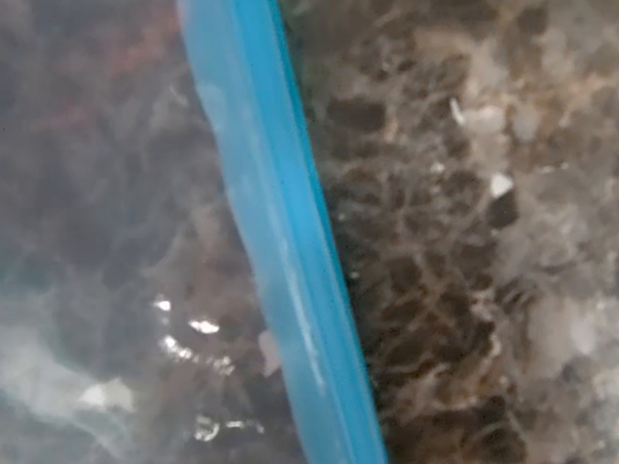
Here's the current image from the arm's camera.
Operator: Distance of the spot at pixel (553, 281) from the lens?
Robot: 8.0cm
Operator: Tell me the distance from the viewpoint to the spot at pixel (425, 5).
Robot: 7.8cm
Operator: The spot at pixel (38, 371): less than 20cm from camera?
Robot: Yes
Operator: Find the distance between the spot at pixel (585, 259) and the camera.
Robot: 7.8cm
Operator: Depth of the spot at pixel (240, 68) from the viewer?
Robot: 8.5cm
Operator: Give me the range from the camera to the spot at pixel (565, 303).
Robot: 8.0cm
